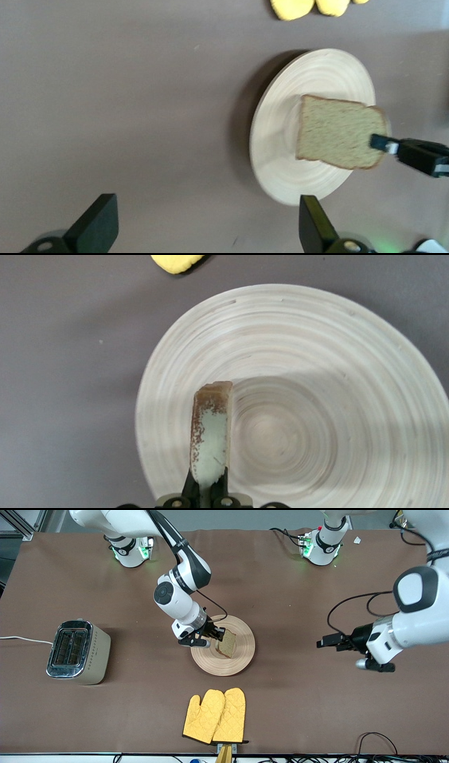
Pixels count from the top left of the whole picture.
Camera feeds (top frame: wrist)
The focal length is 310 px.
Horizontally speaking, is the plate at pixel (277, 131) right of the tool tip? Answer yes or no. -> Yes
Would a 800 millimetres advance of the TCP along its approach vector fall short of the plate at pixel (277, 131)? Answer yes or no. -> No
